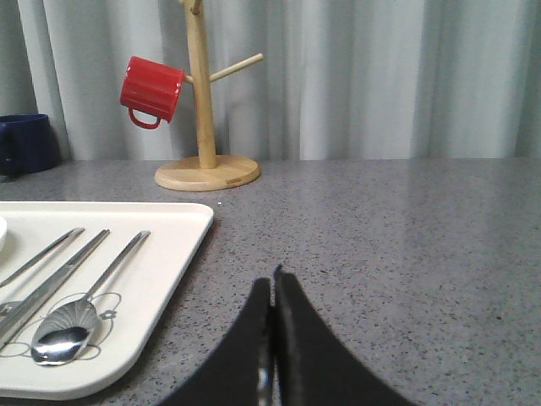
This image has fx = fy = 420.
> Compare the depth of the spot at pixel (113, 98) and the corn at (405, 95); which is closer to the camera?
Not in frame.
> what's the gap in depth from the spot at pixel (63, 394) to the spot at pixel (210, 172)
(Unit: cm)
Roughly 36.3 centimetres.
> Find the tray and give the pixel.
(161, 279)
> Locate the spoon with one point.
(80, 309)
